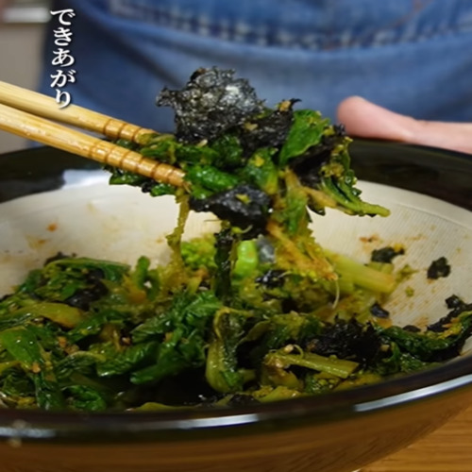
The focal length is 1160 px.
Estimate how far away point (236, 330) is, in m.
0.51
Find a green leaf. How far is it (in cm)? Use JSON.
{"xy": [303, 134], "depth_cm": 47.4}
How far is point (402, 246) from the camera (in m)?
0.58
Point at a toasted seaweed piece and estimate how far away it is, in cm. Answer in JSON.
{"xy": [210, 104], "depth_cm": 47.6}
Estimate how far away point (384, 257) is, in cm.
58.9
